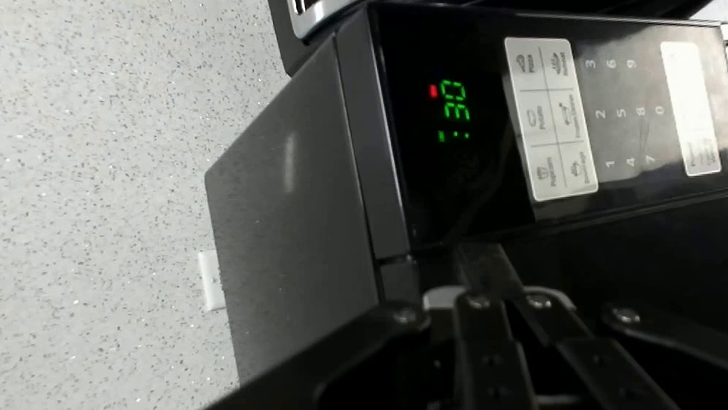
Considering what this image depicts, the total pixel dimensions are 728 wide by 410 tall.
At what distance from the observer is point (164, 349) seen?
0.635 metres

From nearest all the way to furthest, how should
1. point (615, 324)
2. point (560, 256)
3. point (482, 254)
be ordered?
point (615, 324), point (482, 254), point (560, 256)

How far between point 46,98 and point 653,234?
1.989 feet

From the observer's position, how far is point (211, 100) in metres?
0.674

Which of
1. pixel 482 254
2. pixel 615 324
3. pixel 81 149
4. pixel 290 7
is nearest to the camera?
pixel 615 324

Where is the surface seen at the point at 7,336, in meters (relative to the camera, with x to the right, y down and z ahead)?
(-0.370, 0.137, 0.562)

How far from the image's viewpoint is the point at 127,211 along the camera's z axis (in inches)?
24.57

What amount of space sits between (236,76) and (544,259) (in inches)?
22.15

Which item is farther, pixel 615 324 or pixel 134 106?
pixel 134 106

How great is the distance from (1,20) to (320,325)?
1.778 ft

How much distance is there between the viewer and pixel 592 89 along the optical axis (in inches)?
9.06

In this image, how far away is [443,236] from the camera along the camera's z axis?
194 mm

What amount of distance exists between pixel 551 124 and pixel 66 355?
57.9cm

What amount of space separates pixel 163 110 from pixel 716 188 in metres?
0.576

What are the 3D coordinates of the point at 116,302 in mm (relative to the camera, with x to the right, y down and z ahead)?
(-282, 112, 614)

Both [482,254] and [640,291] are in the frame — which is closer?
[482,254]

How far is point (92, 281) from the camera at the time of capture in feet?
1.978

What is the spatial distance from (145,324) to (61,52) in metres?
0.318

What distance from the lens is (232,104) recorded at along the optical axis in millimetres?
684

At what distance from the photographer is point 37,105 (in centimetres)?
58.9

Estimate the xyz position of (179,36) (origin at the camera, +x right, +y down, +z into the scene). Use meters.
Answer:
(-0.224, -0.205, 0.661)

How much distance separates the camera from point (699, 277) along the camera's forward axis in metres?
0.249
